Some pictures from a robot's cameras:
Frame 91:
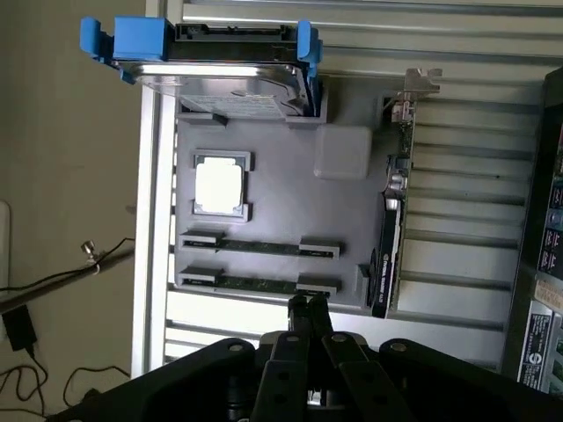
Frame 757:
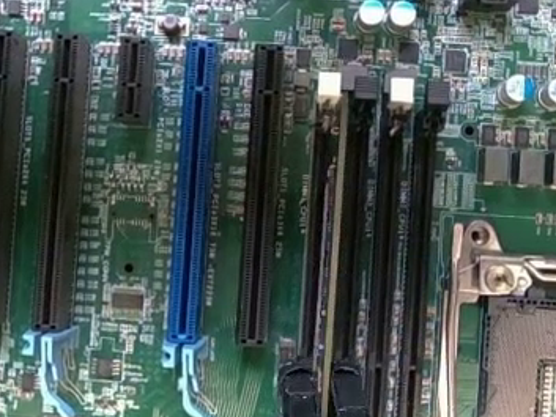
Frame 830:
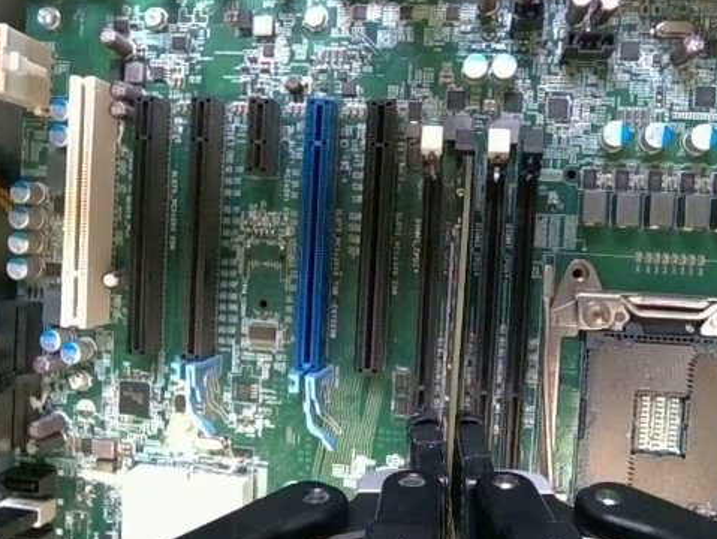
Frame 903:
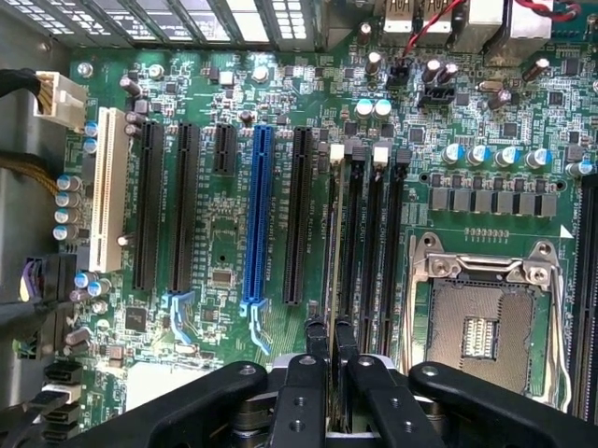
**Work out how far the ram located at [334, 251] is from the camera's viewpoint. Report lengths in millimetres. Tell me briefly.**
It's 190 mm away.

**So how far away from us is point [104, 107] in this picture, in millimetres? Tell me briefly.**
Depth: 188 mm.

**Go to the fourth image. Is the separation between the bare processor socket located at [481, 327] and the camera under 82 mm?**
No

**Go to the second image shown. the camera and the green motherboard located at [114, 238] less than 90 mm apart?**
No

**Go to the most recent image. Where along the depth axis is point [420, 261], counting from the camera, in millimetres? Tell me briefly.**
Around 186 mm.

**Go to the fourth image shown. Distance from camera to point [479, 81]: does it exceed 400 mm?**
No

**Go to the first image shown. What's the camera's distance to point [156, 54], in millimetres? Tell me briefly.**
168 mm from the camera.

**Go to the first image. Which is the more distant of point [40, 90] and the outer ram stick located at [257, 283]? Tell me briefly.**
Point [40, 90] is deeper.

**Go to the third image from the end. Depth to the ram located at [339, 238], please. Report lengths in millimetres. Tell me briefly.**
187 mm.

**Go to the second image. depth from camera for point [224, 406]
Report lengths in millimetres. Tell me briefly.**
Around 190 mm.

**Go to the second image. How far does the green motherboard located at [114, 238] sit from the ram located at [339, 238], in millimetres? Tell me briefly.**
Just about 70 mm.

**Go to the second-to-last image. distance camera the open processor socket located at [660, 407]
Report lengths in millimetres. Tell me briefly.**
I'd estimate 183 mm.

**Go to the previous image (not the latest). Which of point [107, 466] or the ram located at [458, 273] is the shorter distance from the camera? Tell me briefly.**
That would be the ram located at [458, 273].

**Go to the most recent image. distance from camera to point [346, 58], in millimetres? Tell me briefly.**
I'd say 191 mm.

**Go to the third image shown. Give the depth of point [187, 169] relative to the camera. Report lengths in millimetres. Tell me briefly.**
Somewhere near 213 mm.

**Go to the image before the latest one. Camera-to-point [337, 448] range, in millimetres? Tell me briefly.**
206 mm.

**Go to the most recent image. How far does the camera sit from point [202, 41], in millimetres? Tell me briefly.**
Roughly 191 mm.

